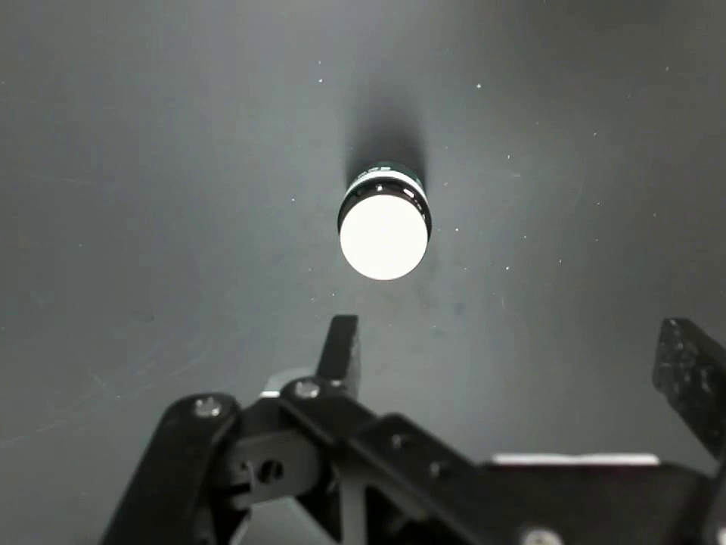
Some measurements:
Comparing pixel (581, 125) and the bottle located at (384, 226), the more distant object is pixel (581, 125).
The camera's distance to pixel (20, 305) comes out to 51 cm.
The scene depth at pixel (705, 434) is 13 cm.
In this image, pixel (709, 462) is behind pixel (35, 148) by roughly 7 cm.
The distance between the lens and pixel (31, 268) is 49 cm.
Taking depth into account, pixel (20, 305) and the bottle located at (384, 226) are 35 cm apart.
Relative to the camera, pixel (509, 350) sits at a depth of 50 cm.
